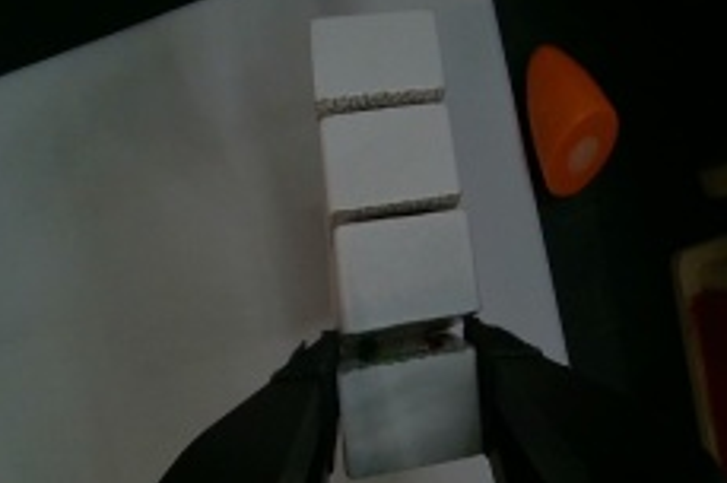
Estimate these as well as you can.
* **point-to-point distance the white rectangular cutting board near (163, 265)–the orange wedge near (573, 106):** 6.2 inches
* **the orange wedge near (573, 106) width across:** 1.2 inches
* **the orange wedge near (573, 106) z distance from camera:** 7.1 inches
